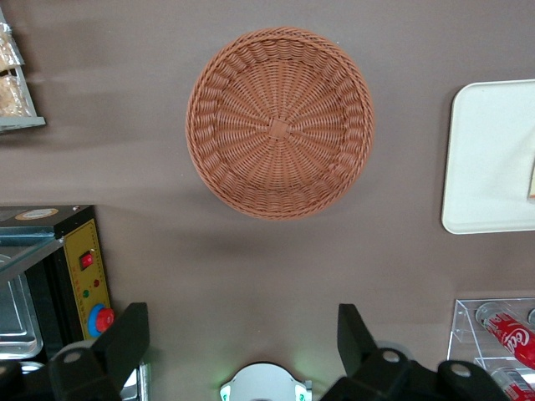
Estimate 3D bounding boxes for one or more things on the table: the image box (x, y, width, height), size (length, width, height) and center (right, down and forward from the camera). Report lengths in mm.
round wicker basket: [186, 28, 188, 192]; [284, 280, 59]; [20, -115, 533] mm

